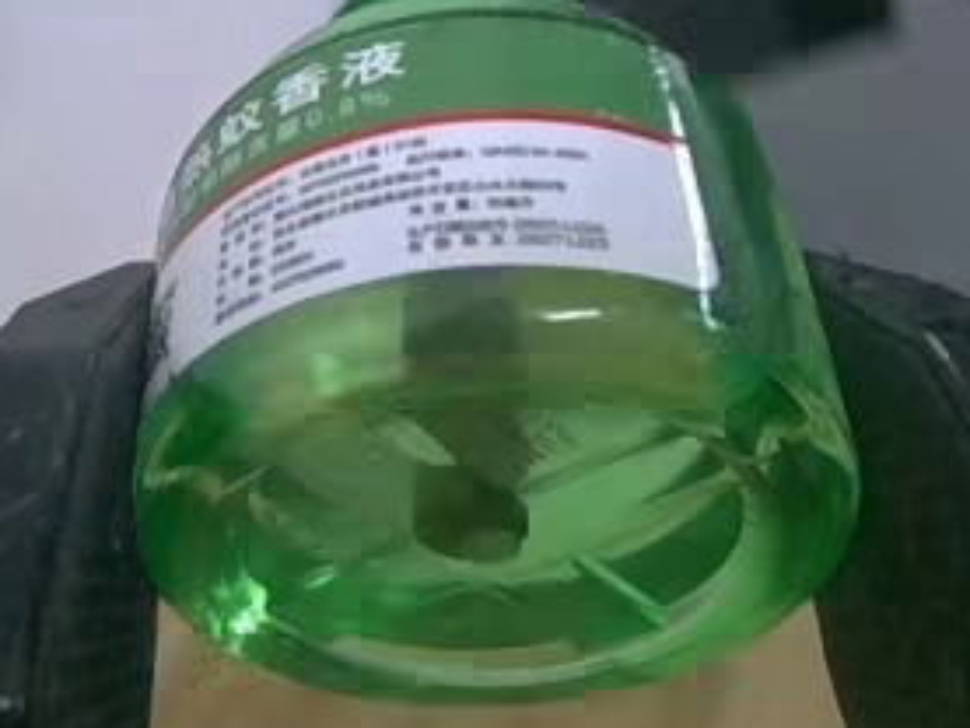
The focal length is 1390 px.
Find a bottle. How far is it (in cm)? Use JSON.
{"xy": [488, 362], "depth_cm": 6.9}
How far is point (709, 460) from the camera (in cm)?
7.4
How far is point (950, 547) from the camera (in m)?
0.069
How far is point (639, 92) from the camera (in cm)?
8.1
